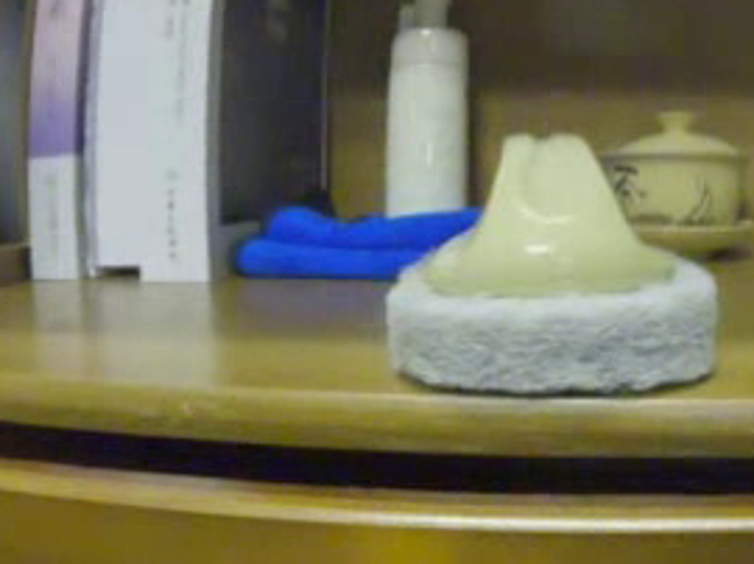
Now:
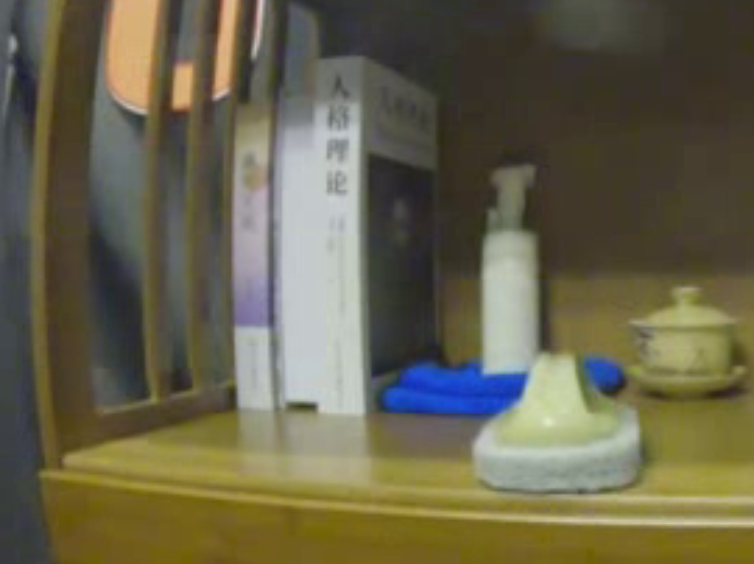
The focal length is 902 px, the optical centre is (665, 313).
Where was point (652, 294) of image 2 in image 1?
[626, 120]
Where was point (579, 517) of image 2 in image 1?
[609, 446]
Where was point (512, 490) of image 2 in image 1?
[472, 389]
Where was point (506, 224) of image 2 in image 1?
[426, 22]
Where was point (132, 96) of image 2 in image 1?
out of view
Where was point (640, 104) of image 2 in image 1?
out of view
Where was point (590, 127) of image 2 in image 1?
out of view
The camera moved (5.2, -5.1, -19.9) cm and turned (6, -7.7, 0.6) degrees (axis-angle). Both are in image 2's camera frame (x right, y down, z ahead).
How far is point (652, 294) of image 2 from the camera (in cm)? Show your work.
Match in image 1: (626, 120)
Lens distortion: too large to triangulate
Estimated depth ≈ 71.6 cm
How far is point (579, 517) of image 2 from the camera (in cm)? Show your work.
Match in image 1: (609, 446)
Lens distortion: too large to triangulate
Estimated depth ≈ 36.4 cm
